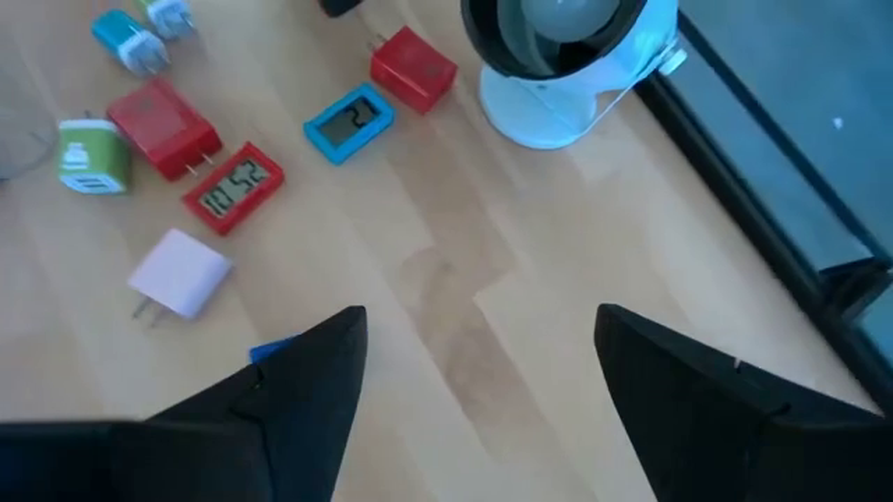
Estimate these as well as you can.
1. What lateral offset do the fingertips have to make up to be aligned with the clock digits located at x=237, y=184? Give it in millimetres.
157 millimeters to the left
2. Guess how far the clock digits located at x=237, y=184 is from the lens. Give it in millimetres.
roughly 317 millimeters
